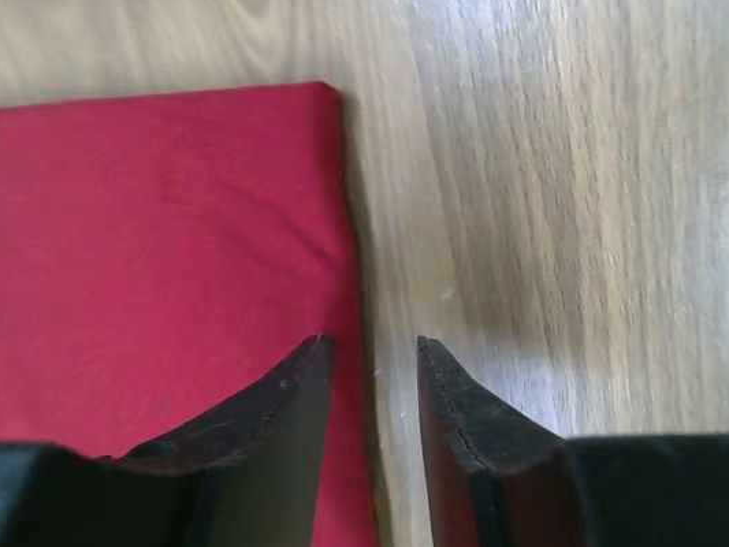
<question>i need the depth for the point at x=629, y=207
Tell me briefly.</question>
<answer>128 millimeters or so.</answer>
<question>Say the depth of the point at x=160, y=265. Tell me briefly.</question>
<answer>Roughly 175 millimeters from the viewpoint.</answer>
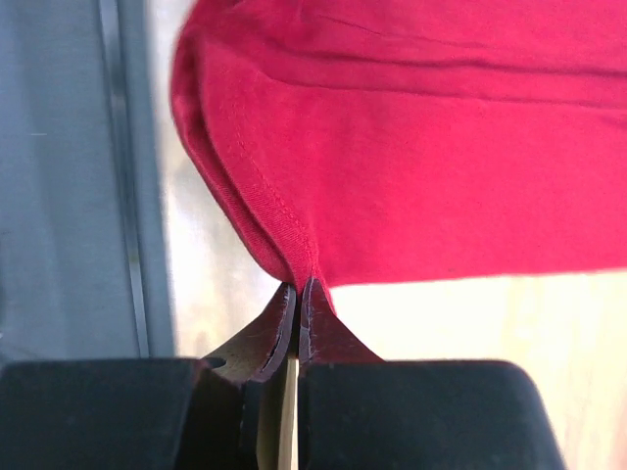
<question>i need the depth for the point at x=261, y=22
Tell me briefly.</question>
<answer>207 millimeters or so.</answer>
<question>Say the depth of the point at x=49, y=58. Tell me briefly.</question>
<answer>Roughly 194 millimeters from the viewpoint.</answer>
